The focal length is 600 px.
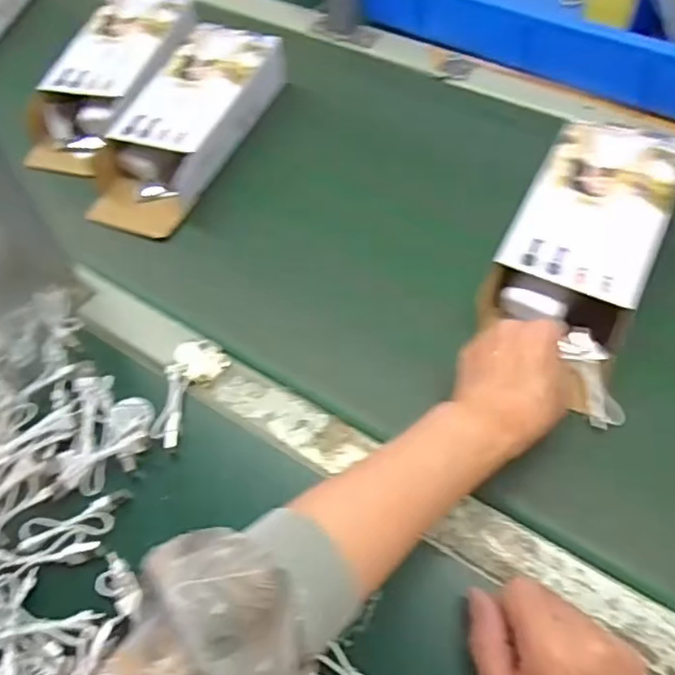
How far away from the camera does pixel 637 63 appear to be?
0.575 m

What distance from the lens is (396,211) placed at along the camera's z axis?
0.687m

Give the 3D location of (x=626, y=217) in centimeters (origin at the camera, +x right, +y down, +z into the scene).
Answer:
(22.5, -9.4, 48.0)

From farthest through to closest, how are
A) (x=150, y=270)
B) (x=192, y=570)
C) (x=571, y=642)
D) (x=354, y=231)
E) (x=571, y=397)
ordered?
(x=354, y=231)
(x=150, y=270)
(x=571, y=397)
(x=571, y=642)
(x=192, y=570)

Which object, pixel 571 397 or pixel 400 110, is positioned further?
pixel 400 110

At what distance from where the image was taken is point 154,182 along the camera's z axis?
0.592m

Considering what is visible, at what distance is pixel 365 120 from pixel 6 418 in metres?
0.469

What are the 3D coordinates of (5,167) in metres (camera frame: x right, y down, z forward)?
(-0.241, -0.123, 0.426)

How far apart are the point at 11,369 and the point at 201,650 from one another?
1.041 feet

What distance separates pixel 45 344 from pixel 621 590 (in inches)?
17.73

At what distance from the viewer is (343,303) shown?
68.7cm

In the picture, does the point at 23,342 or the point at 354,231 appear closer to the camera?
the point at 23,342

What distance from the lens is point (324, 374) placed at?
68.0 cm

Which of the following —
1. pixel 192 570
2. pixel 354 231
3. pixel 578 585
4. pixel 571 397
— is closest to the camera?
pixel 192 570

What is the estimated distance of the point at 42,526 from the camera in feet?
1.364

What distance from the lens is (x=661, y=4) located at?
63.8 cm

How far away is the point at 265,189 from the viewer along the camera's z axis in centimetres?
63.5

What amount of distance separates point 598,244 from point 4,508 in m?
0.471

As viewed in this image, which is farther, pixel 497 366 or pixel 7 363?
pixel 7 363

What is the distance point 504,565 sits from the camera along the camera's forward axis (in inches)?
15.50

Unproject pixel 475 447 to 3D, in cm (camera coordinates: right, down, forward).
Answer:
(7.8, 6.2, 34.8)

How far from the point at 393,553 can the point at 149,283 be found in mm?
364

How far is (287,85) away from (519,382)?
1.441ft
